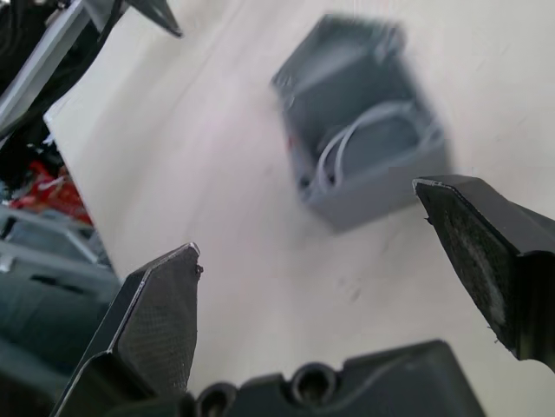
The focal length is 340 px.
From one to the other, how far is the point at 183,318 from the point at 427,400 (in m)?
0.06

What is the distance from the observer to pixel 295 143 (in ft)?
0.60

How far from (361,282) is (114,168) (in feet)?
0.98

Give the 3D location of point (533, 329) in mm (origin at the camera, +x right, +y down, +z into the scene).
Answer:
(48, 23, 64)

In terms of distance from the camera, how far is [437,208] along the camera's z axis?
0.305 ft

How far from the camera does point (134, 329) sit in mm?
68

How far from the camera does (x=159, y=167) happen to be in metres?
0.33

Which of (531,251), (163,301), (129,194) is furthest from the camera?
(129,194)

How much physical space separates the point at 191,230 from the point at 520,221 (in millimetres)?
231

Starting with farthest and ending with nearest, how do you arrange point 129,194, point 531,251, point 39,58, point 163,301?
point 39,58, point 129,194, point 163,301, point 531,251

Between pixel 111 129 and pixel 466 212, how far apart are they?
0.43 m

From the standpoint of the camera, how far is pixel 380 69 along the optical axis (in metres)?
0.19

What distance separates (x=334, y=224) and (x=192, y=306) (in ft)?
0.36

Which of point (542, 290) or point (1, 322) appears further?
point (1, 322)

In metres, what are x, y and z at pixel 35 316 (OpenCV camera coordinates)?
(-0.434, 0.194, 0.599)

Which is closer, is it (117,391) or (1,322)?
(117,391)

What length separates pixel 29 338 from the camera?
575 mm

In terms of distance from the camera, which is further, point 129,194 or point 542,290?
point 129,194

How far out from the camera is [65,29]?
1.01 meters

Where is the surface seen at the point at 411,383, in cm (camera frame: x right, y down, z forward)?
(1.7, 2.2, 4.3)

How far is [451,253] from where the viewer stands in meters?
0.09

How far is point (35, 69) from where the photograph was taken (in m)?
0.98
